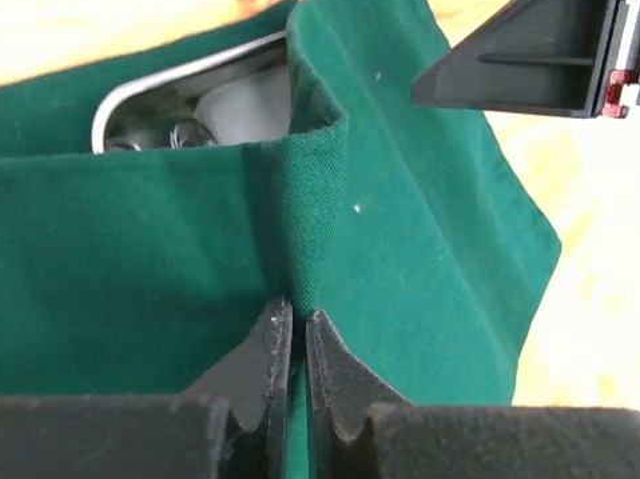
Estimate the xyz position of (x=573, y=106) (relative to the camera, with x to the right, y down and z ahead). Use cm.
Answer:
(11.5, -6.1, 24.1)

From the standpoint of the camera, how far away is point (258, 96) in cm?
28.3

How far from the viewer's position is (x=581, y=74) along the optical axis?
237 mm

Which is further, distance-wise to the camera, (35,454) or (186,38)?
(186,38)

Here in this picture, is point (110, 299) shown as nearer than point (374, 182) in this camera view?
Yes

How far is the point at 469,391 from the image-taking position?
1.145ft

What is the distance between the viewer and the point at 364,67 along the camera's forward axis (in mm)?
361

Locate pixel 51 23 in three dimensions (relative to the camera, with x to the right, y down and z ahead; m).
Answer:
(-0.121, -0.098, 0.231)

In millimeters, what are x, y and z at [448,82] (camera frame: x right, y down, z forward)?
(60, -74, 247)

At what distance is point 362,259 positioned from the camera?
0.307 m

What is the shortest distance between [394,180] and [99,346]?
21.8 centimetres

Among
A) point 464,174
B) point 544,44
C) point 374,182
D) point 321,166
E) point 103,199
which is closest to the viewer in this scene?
point 321,166

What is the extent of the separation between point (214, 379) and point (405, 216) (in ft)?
0.870

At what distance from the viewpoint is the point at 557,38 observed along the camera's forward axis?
23.5 cm

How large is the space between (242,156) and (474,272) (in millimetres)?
281

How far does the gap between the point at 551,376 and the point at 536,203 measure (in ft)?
0.508

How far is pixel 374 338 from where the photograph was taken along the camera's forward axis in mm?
299

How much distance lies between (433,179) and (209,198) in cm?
25.2

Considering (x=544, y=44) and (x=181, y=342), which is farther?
(x=544, y=44)

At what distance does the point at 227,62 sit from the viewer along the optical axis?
266mm

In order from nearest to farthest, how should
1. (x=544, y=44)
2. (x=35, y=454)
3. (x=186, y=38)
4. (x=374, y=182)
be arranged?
(x=35, y=454)
(x=544, y=44)
(x=186, y=38)
(x=374, y=182)

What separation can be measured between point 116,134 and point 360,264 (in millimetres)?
150

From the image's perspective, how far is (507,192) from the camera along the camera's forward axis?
45.3 centimetres
